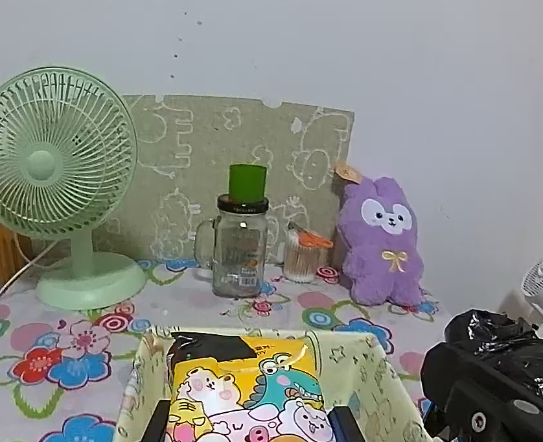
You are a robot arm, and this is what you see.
(1) How far away does the green fan at pixel (56, 187) sit from the point where this was shot? (Unit: inches) Round it.
Solution: 16 in
(2) what is distance of the small jar at pixel (302, 259) to the camera
(Unit: inches) Round it.
Solution: 25 in
(3) closest to cam between the purple plush at pixel (380, 246) and the spot at (490, 345)?
Solution: the spot at (490, 345)
(4) Along the viewing direction, how far away is the pale yellow fabric bin at pixel (403, 415)? (Unit: inches) Round it.
Solution: 9 in
(5) How far back from the lens is the flowered tablecloth at pixel (40, 376)? (Unit: inches) Round it.
Solution: 14 in
(6) Between the yellow cartoon-animal tissue pack at pixel (247, 434) and the pale yellow fabric bin at pixel (403, 415), how far is it? (Unit: inches) Round it.
Solution: 8 in
(7) The spot at (350, 270) is how far from the camera? (Unit: inches) Round it.
Solution: 24 in
